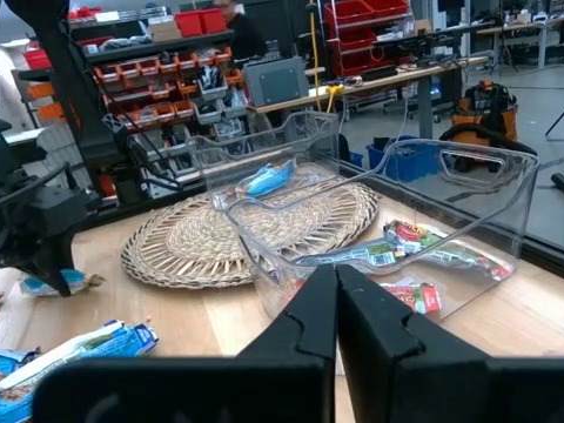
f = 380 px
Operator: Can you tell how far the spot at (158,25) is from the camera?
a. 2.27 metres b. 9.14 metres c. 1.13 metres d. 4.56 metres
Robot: a.
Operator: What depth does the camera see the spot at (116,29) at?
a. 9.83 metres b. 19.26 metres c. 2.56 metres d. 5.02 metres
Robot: c.
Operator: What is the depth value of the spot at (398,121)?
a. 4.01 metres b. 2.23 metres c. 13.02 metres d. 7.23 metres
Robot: a.
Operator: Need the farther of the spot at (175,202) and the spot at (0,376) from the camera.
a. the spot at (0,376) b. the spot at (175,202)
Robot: b.
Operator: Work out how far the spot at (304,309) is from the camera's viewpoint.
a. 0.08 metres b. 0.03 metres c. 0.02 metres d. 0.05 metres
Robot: a.
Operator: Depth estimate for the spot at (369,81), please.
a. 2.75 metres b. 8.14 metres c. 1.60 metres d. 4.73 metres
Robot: a.
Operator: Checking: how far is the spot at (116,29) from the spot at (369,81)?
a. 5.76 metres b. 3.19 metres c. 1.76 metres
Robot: c.
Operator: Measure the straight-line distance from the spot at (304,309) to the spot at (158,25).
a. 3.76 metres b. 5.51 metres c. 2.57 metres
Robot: c.
